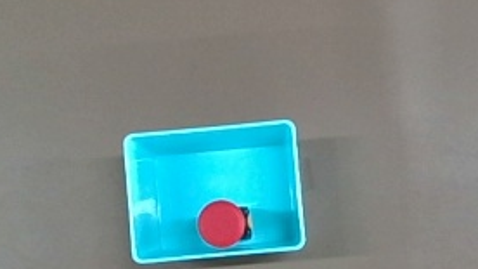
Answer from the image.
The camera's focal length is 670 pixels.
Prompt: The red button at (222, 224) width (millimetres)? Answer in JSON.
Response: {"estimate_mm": 42}

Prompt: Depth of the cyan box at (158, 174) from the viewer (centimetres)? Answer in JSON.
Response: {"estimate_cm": 62.6}

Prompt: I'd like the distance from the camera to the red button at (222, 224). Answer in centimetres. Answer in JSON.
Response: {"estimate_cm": 54.1}

